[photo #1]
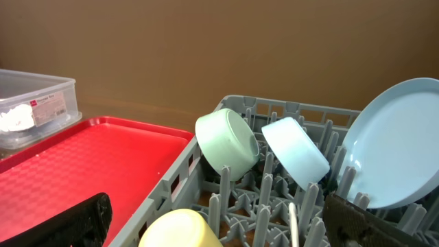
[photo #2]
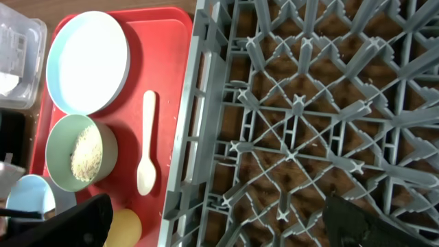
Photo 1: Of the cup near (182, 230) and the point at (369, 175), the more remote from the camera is the point at (369, 175).
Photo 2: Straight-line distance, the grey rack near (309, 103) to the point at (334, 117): 3.3 cm.
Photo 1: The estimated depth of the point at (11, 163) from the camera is 39.7 cm.
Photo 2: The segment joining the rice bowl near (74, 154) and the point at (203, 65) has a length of 28.5 cm.
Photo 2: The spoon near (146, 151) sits 34.1 cm from the camera.
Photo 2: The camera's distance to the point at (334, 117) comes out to 26.0 cm.
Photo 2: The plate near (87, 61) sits 40.2 cm from the camera.
